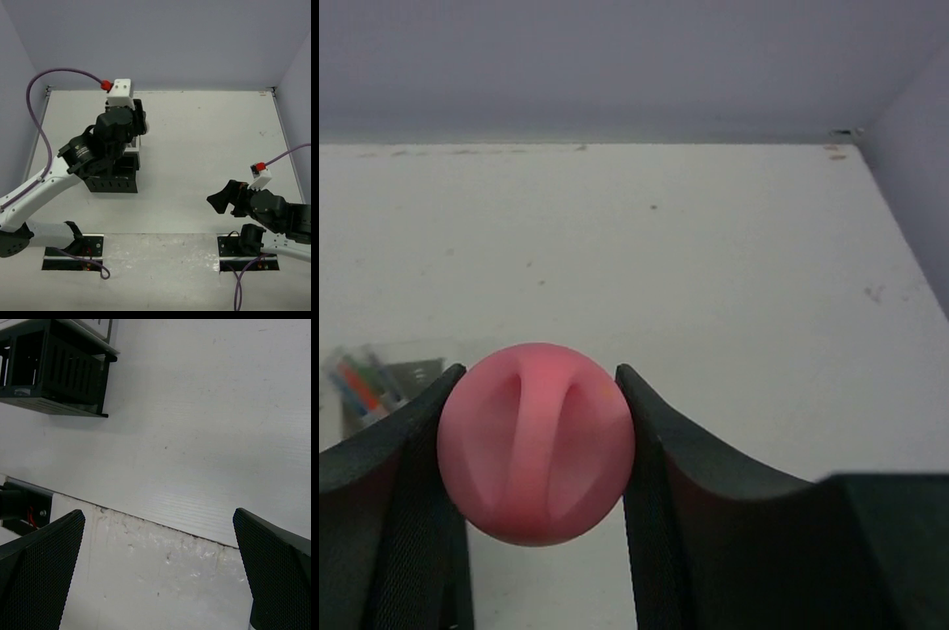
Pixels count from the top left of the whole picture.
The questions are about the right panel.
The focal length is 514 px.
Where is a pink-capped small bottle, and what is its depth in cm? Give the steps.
Location: (536, 445)
Opposite edges: (536, 343), (536, 544)
Span in the image = 544 - 343 = 201 px
True span ~ 4.2 cm
Depth = focal length * true span / span in the image = 514 * 4.2 / 201 = 10.7 cm
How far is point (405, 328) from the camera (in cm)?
52.9
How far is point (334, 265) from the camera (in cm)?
54.4
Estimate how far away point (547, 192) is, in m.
0.640
